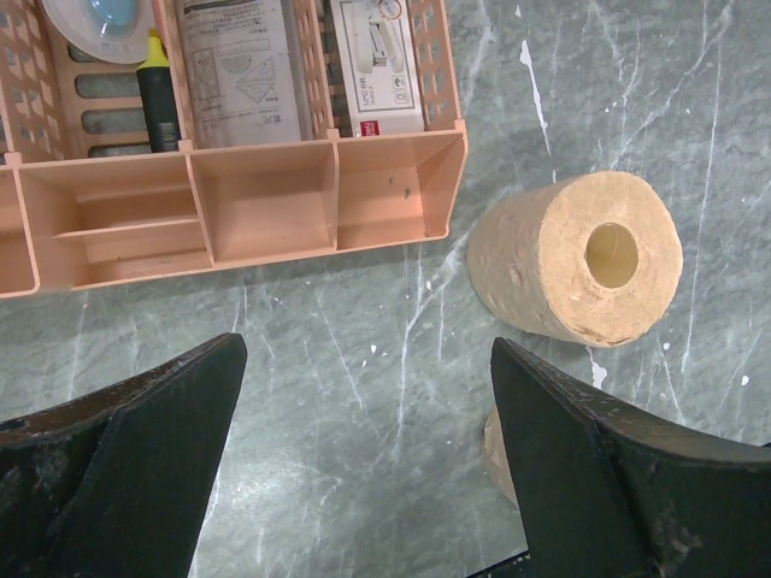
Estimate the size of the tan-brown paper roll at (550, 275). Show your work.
Real size: about 14.1 cm
Endpoints: (481, 298), (675, 235)
Apparent size = sqrt((675 - 481)^2 + (298 - 235)^2) = 204 px
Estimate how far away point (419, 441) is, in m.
0.38
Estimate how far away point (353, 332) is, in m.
0.36
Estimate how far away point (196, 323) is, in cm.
33.5
